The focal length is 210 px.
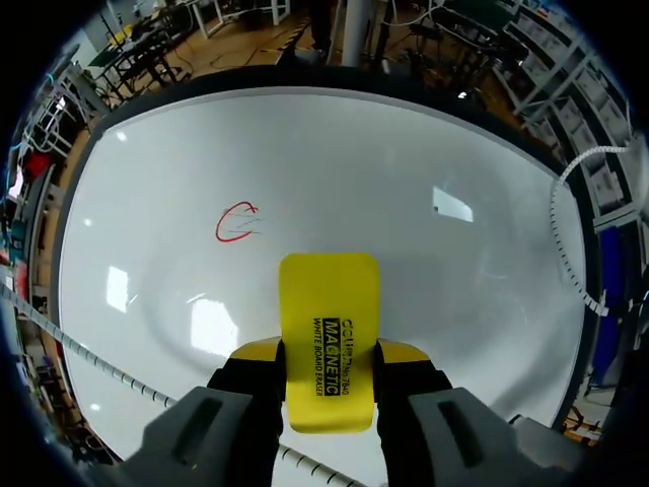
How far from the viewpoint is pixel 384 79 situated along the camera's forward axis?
18.6 centimetres

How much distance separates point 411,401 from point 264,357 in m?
0.059

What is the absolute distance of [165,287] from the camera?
0.136 meters

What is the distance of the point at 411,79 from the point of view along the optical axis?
0.189 meters

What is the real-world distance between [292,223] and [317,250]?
0.026 m

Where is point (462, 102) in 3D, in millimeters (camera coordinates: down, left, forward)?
(-186, -170, 185)

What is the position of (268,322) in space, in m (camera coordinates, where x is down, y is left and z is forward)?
(0.050, 0.042, 0.135)

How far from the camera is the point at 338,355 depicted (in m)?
0.088

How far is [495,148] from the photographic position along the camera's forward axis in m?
0.173

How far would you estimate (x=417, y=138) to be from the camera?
167 millimetres

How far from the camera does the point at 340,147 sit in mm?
162

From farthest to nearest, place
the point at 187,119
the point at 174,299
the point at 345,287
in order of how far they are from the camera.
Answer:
the point at 187,119, the point at 174,299, the point at 345,287

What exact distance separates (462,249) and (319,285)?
127mm

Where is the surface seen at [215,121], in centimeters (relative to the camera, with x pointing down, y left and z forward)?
(-13.0, 11.7, 16.7)

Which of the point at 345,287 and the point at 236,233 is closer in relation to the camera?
the point at 345,287

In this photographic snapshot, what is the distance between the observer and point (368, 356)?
0.292 feet

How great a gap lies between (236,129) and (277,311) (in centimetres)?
16.5

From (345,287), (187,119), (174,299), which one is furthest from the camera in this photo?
(187,119)

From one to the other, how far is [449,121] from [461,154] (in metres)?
0.047

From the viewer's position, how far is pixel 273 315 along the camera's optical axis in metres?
0.136

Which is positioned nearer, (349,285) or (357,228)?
(349,285)

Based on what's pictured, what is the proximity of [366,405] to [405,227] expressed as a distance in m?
0.120
